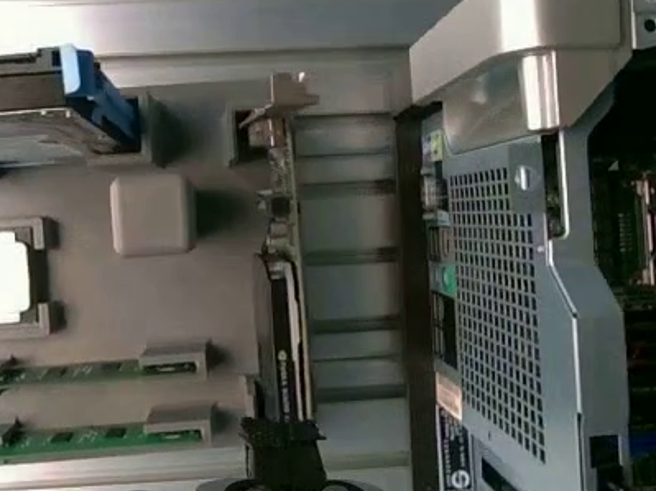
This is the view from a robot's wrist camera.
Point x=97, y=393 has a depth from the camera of 35.8 cm.
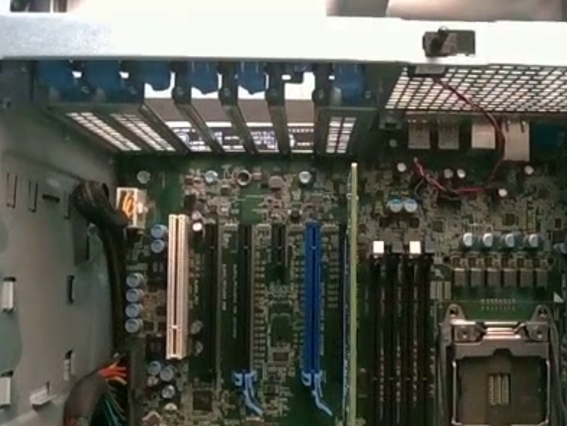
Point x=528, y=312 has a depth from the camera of 34.2 cm.
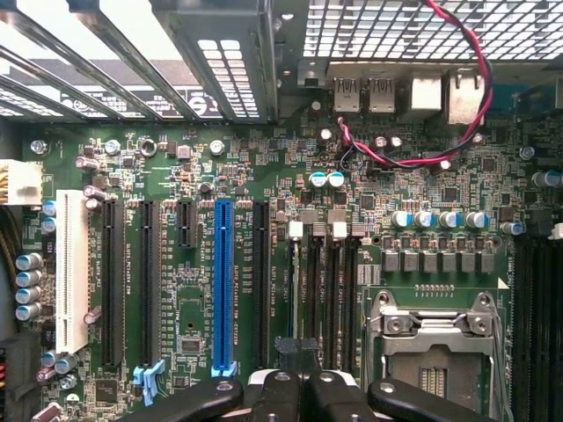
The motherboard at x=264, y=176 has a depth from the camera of 19.4 cm.
